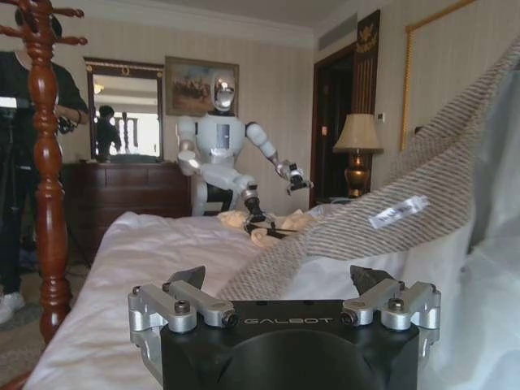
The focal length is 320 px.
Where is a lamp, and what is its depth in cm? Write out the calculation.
Location: (358, 141)
Edge pixels: (348, 115), (367, 184)
Span in pixels = √((367 - 348)² + (184 - 115)²) = 72 px
Real span ≈ 61.9 cm
Depth = focal length · real span / span in pixels = 320 · 61.9 / 72 = 275.1 cm
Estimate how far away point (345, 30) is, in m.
3.318
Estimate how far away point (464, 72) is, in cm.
210.4
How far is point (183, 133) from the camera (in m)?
1.805
